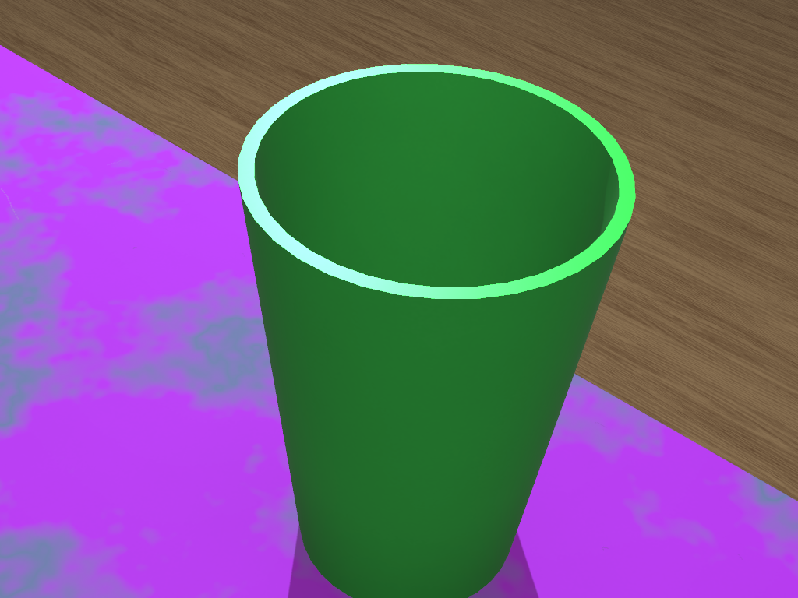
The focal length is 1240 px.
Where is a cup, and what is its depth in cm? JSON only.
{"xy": [419, 367], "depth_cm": 21.8}
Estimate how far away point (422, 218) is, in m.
0.278
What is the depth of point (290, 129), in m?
0.247
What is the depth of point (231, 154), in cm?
174.8
